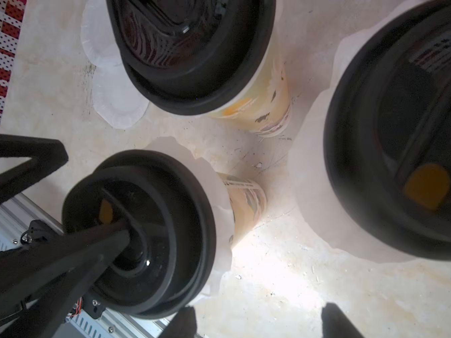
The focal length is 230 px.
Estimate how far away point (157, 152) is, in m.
0.121
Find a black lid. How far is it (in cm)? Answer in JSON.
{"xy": [192, 46], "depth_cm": 10.3}
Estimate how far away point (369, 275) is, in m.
0.259
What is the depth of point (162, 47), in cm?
10.7
